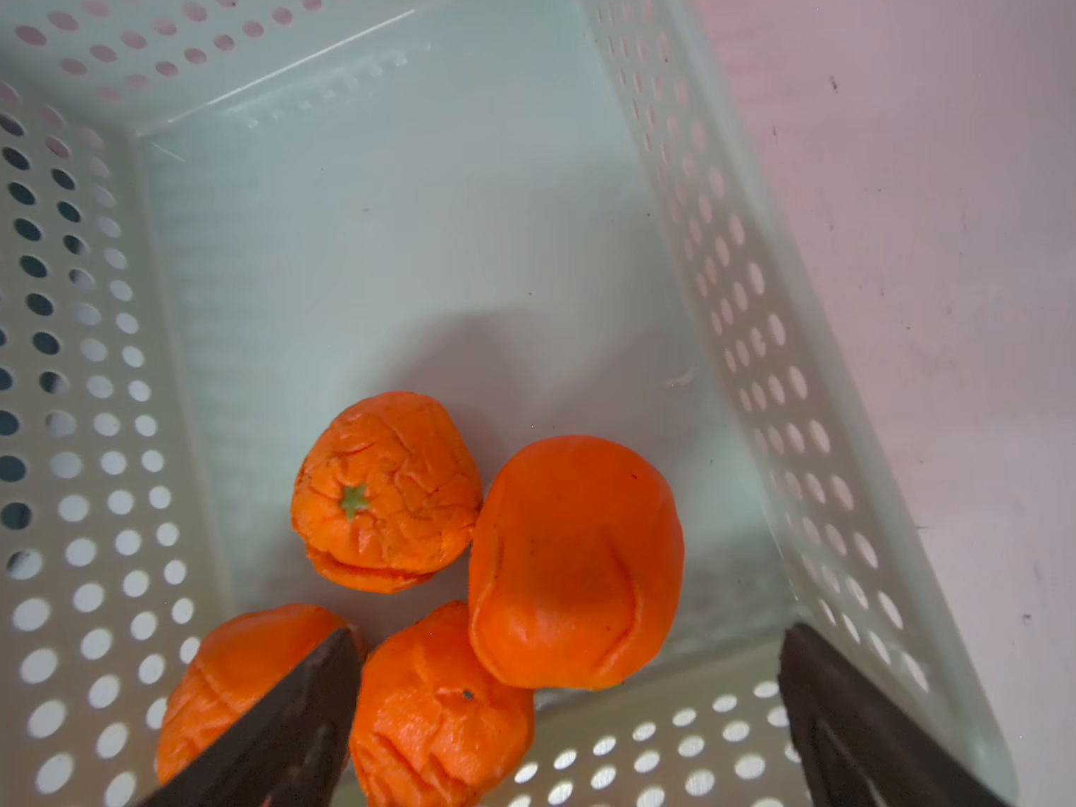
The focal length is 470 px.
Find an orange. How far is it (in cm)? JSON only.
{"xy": [577, 552], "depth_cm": 13.1}
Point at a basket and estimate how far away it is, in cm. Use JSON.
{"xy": [290, 188], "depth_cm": 22.8}
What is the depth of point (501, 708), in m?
0.15
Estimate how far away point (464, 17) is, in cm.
22.9
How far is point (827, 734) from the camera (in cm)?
8.0
